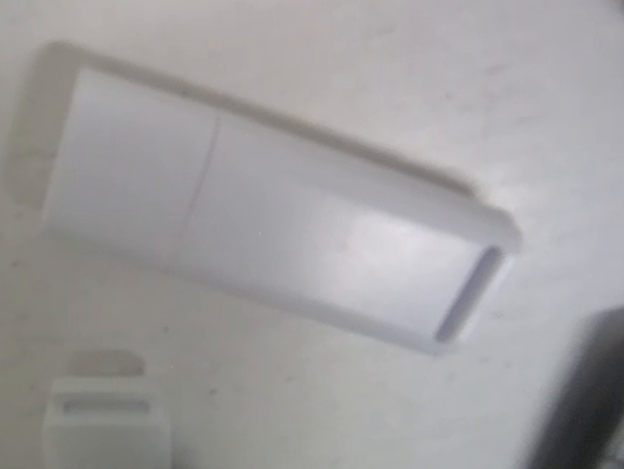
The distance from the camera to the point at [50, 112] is 59 millimetres.
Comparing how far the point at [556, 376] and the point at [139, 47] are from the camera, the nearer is the point at [139, 47].
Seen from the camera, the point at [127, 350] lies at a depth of 74 millimetres.
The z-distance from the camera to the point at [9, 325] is 68 millimetres.
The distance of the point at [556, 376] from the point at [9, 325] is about 77 millimetres.
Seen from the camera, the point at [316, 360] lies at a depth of 83 millimetres.
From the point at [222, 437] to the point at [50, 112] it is 51 millimetres.
